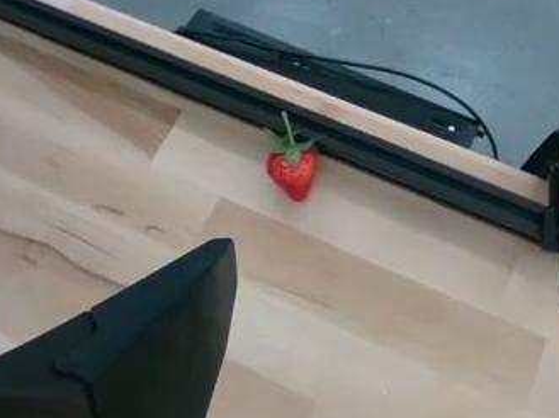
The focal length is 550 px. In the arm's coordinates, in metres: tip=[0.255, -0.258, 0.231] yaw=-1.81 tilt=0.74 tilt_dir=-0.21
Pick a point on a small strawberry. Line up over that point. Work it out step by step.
Small strawberry: at (294, 170)
Going straight down, the gripper lands at: (393, 348)
Gap right in the picture ≈ -0.059 m
Gap up in the picture ≈ 0.103 m
Picture right, in the arm's axes = (cos(yaw), sin(yaw)) = (cos(-1.81), sin(-1.81)) = (-0.237, -0.972)
Picture up, in the arm's axes = (-sin(yaw), cos(yaw)) = (0.972, -0.237)
Move = gap right · picture right + gap up · picture up = -0.059 · (-0.237, -0.972) + 0.103 · (0.972, -0.237) = (0.114, 0.033) m
Target = tip + move = (0.255, -0.258) + (0.114, 0.033) = (0.369, -0.225) m
Distance to move = √(0.114² + 0.033²) = 0.119 m
Lined up before the move (within 0.02 m)? 0.119 ≥ 0.02, so no
